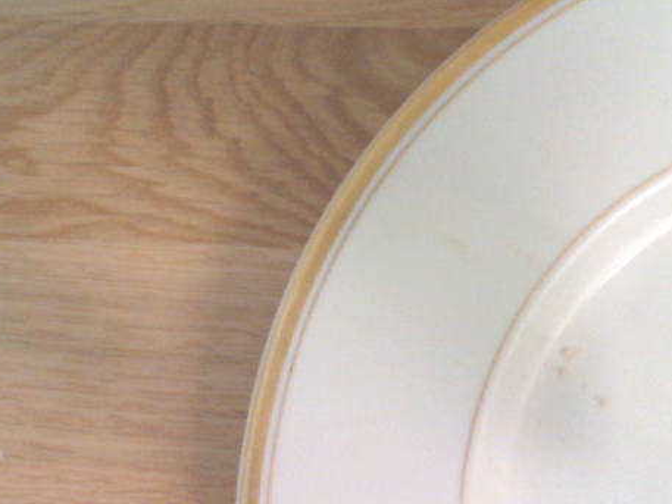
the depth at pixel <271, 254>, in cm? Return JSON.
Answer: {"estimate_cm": 20.5}
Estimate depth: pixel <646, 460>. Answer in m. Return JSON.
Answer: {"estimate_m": 0.189}
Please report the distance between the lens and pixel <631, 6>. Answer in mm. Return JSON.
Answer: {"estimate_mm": 180}
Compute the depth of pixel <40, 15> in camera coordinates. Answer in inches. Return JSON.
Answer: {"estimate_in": 8.2}
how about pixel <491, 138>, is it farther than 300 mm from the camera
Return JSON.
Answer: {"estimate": false}
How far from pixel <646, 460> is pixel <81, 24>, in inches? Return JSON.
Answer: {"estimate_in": 6.3}
